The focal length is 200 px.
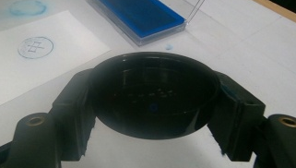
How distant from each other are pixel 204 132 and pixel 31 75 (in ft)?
0.599

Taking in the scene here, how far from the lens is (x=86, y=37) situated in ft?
0.833

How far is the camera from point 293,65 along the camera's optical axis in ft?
0.971

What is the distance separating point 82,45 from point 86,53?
1.5 centimetres

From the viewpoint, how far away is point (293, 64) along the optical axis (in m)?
0.297

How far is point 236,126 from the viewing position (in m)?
0.075

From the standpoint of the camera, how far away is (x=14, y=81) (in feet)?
0.626

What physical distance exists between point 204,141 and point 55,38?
0.207 m

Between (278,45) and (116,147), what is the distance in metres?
0.301

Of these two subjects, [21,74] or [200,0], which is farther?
[200,0]

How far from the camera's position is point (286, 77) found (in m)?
0.275

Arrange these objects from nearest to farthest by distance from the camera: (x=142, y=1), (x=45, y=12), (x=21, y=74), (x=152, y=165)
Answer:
1. (x=152, y=165)
2. (x=21, y=74)
3. (x=45, y=12)
4. (x=142, y=1)

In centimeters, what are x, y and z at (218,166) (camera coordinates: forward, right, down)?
(17.7, 5.9, 7.0)

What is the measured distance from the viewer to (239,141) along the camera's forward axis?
0.076 metres

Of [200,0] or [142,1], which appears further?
[142,1]

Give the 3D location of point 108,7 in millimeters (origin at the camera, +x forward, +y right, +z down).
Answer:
(284, -58, -110)

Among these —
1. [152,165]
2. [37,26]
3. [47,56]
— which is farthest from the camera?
[37,26]

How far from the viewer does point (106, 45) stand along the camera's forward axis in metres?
0.251

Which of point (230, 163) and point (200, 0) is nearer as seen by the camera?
point (230, 163)

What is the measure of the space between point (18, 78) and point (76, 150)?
0.549 feet

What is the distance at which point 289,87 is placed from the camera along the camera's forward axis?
26.3 centimetres

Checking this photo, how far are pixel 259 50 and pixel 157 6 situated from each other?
164mm

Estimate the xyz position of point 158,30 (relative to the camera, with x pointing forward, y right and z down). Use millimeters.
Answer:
(267, 13, -71)
